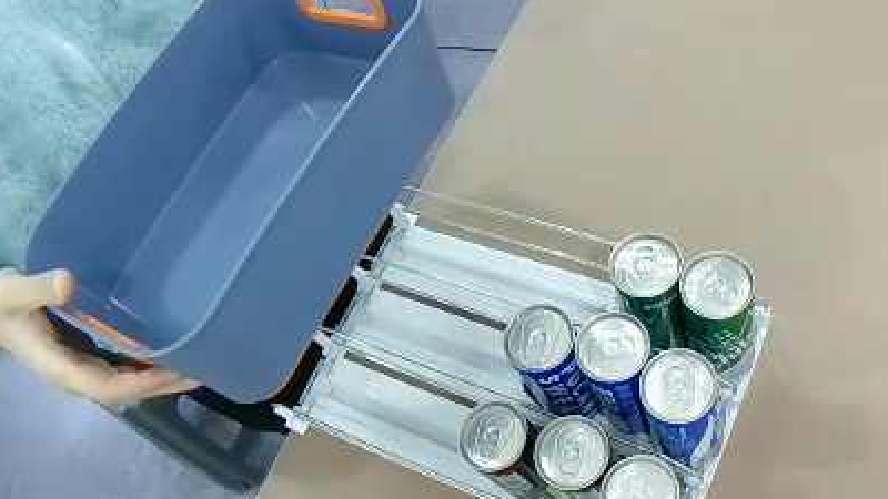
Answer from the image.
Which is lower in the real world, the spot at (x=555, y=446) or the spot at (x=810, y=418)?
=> the spot at (x=810, y=418)
